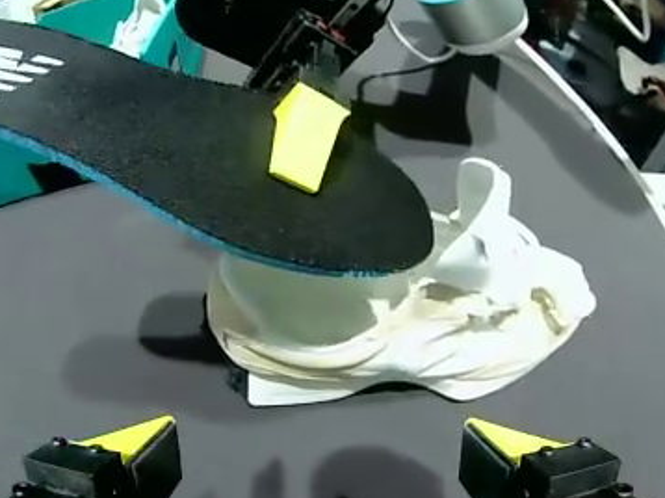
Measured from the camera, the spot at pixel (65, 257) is 34.0 cm away.
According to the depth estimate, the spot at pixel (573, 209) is 39.2 cm from the camera.
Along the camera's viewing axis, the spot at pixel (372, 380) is 26.7 cm out.
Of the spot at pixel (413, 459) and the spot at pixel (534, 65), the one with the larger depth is the spot at pixel (534, 65).
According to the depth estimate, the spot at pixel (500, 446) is 8.9 cm from the camera.
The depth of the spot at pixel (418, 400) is 27.1 cm.
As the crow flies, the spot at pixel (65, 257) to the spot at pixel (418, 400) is 36.4 cm.
